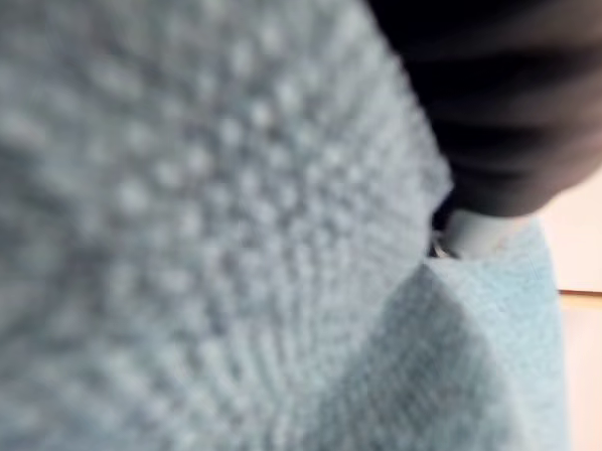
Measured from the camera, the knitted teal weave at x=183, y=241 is four centimetres away.
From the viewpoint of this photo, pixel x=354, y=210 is six centimetres away.
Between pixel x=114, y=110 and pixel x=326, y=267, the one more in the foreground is pixel x=114, y=110.
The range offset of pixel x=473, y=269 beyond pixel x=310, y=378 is three centimetres.
